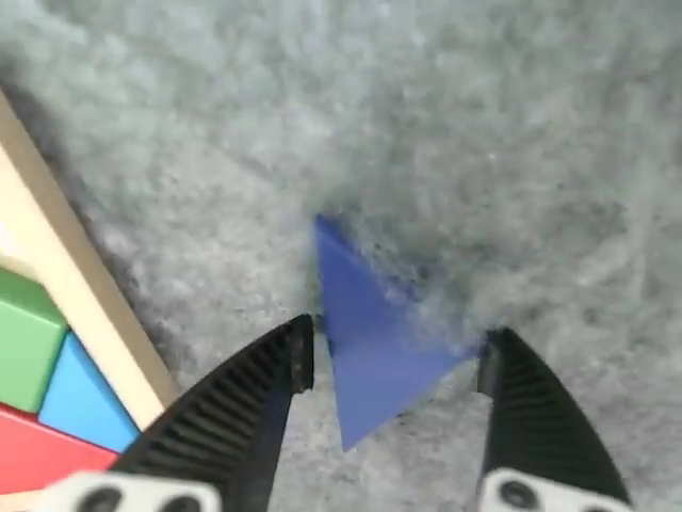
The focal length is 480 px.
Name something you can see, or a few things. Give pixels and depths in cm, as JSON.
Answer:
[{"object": "dark blue triangle", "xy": [373, 336], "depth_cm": 13.4}]

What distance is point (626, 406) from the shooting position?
14.2cm

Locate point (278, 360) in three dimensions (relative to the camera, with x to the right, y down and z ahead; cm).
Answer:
(-1.3, 2.5, 11.1)

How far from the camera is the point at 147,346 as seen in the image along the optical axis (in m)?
0.136

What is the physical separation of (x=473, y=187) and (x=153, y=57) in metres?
0.076

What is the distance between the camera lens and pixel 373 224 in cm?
11.9

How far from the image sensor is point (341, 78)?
0.102 meters

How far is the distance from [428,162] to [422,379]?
0.064 meters

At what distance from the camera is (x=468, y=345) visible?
134mm

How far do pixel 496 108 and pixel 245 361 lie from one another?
0.253 ft

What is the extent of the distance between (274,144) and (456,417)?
9.8cm

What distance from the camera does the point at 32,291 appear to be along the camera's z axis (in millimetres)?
128

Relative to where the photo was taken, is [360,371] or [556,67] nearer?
[556,67]

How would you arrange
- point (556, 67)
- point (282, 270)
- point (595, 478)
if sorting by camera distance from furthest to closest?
point (282, 270)
point (556, 67)
point (595, 478)

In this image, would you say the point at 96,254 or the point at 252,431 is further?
the point at 96,254

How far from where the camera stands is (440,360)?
0.447 ft

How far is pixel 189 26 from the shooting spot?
0.099m

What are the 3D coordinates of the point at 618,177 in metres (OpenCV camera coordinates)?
(0.064, -0.016, 0.109)
